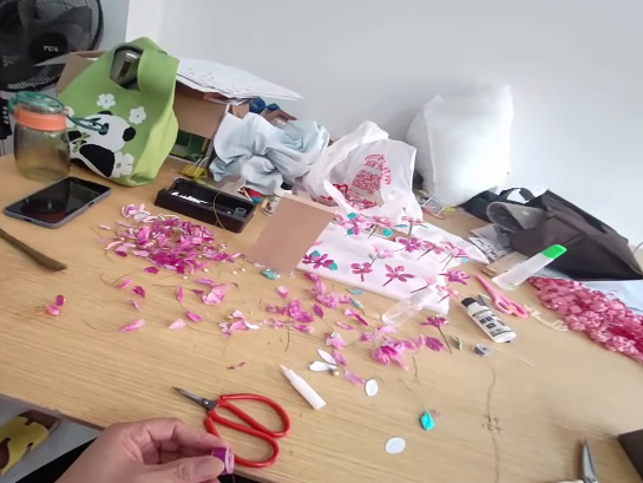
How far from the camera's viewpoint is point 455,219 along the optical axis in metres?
1.143

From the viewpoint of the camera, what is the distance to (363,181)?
36.42 inches

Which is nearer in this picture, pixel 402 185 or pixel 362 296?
pixel 362 296

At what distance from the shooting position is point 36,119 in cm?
46.9

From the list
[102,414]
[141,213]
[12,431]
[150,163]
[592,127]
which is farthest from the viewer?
[592,127]

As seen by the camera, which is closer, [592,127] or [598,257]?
[598,257]

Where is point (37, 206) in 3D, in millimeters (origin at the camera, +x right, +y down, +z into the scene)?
(-506, -86, 579)

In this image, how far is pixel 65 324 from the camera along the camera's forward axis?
0.331m

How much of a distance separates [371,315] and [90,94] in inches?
25.61

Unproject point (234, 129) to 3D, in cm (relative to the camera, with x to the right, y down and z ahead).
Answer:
(-17.8, -29.7, 74.6)

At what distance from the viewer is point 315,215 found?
0.500 meters

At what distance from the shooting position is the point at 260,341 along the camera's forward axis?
0.423m

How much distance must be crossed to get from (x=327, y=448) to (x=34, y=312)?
1.127ft

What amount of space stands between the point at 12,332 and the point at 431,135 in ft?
3.845

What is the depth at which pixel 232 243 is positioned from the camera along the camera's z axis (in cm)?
57.9

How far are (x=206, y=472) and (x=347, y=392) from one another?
21.3 cm

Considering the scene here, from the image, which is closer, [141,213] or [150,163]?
[141,213]

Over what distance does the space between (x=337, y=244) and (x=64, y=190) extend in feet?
1.620

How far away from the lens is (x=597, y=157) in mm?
1564

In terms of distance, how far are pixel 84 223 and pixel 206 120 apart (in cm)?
38.7

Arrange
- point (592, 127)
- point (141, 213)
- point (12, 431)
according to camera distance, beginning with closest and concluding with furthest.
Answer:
1. point (141, 213)
2. point (12, 431)
3. point (592, 127)

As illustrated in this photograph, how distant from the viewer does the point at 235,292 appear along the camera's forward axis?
47.8cm

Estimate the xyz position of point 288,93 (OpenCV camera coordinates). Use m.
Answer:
(-0.080, -0.430, 0.849)
